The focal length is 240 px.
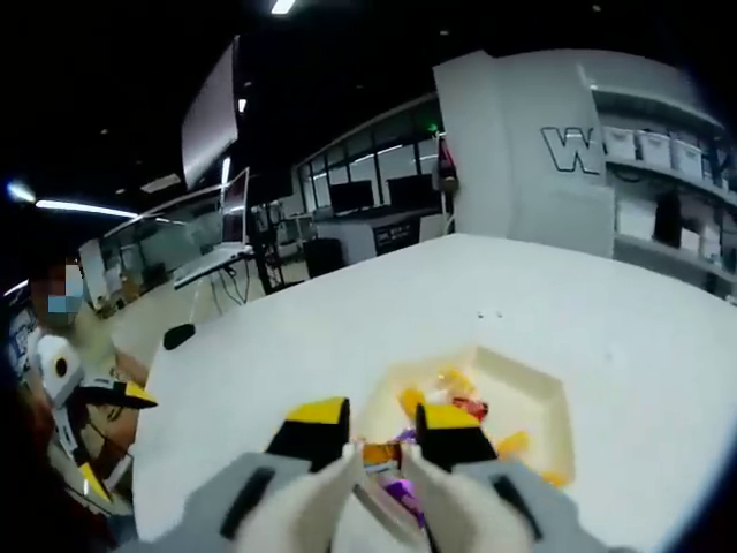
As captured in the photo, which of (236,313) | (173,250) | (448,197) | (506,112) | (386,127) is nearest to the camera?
(236,313)

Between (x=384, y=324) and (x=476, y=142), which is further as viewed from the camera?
(x=476, y=142)

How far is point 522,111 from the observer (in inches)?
61.13

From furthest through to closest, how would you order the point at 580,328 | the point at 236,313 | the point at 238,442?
1. the point at 236,313
2. the point at 580,328
3. the point at 238,442

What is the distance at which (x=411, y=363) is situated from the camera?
0.847ft

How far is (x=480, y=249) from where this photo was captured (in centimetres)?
77.3

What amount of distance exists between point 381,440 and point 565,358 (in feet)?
0.851

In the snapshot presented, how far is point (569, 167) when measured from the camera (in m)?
1.487

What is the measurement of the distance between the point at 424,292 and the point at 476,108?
236.2 cm

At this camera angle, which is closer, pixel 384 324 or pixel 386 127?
pixel 384 324

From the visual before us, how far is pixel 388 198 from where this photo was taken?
3842 millimetres

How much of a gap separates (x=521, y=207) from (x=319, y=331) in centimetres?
232.3

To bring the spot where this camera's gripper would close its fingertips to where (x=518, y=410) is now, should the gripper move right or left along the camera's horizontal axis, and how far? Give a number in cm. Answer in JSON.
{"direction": "right", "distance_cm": 12.8}

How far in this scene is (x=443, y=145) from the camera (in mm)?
2122

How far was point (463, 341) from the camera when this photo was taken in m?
0.332

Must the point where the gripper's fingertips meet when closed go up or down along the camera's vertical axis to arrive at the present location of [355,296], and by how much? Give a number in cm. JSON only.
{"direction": "up", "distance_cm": 4.0}

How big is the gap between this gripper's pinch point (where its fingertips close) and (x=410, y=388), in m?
0.115

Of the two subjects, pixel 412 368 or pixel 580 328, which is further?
pixel 580 328

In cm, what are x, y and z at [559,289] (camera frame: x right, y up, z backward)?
(39.2, 0.0, -42.2)

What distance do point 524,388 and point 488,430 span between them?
0.062 metres

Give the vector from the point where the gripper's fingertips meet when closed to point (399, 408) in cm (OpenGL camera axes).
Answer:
(0.9, -6.6, -9.9)

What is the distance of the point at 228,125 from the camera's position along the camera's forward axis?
40.7 centimetres

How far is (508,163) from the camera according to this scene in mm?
1824

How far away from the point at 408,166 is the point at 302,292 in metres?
3.367

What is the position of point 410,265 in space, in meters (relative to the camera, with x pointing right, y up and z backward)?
(0.090, 0.069, -0.692)

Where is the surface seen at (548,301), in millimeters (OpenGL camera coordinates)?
(332, -23, -390)

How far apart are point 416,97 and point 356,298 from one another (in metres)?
3.407
